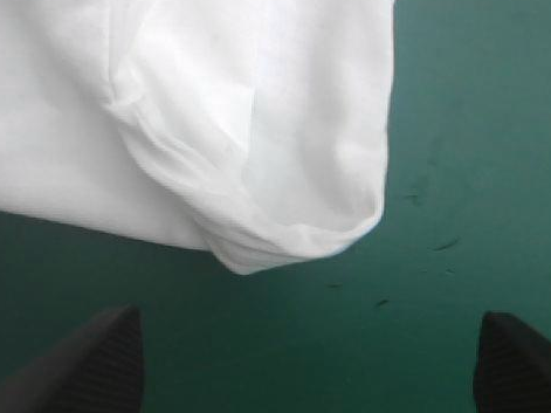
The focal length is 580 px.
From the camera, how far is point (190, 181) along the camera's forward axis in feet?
0.560

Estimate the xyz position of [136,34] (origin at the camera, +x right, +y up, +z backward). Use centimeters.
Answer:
(-4.0, 4.9, -16.8)

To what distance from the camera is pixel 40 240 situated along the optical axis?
0.195 meters

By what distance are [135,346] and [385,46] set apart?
0.340ft

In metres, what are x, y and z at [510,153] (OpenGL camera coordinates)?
(0.082, 0.018, -0.199)

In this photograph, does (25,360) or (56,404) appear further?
(25,360)

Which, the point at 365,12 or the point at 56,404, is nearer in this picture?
the point at 56,404

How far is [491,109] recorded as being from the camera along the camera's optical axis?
0.194m

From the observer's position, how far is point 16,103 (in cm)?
17.3

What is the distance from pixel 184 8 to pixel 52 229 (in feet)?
0.275

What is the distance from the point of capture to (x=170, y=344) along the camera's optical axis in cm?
20.9

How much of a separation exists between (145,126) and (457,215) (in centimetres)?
11.2

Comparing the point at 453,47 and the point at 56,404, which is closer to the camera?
the point at 56,404

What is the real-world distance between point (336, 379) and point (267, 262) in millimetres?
62

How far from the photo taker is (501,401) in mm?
107

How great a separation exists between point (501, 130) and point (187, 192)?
0.109m

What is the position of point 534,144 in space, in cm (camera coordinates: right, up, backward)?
(9.0, 2.2, -19.9)

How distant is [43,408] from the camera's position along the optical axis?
8.3 cm

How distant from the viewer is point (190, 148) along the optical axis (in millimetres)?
173

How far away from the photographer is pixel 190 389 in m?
0.215
